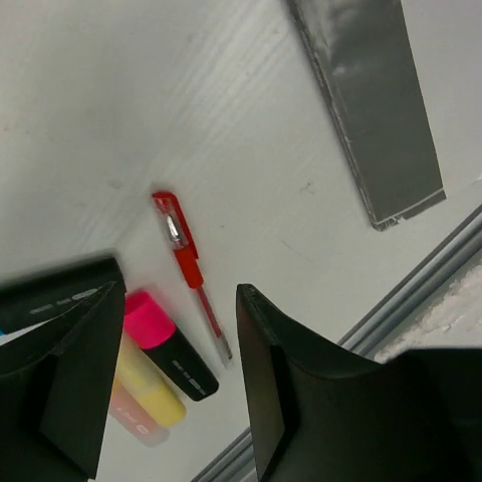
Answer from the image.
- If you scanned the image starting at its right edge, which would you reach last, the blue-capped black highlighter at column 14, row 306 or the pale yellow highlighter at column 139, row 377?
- The blue-capped black highlighter
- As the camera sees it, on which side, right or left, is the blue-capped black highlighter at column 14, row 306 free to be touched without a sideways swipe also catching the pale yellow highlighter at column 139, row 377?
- Left
